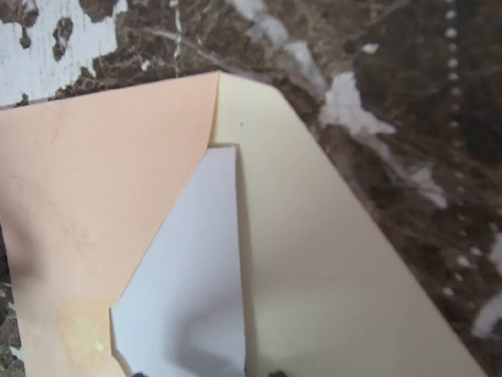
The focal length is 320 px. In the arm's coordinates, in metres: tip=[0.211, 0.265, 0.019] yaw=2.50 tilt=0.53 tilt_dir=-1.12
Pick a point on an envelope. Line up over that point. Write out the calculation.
Envelope: at (95, 159)
Going straight down, the gripper lands at: (216, 343)
Error right in the image ≈ -0.049 m
Error up in the image ≈ 0.051 m
Image right, in the arm's axes = (cos(yaw), sin(yaw)) = (cos(2.50), sin(2.50)) = (-0.801, 0.598)
Image up, in the arm's axes = (-sin(yaw), cos(yaw)) = (-0.598, -0.801)
Move = error right · image right + error up · image up = -0.049 · (-0.801, 0.598) + 0.051 · (-0.598, -0.801) = (0.009, -0.070) m
New position = tip + move = (0.211, 0.265) + (0.009, -0.070) = (0.220, 0.195) m
Length of the move = √(0.009² + (-0.070)²) = 0.071 m
Lined up before the move (within 0.02 m)? 0.071 ≥ 0.02, so no
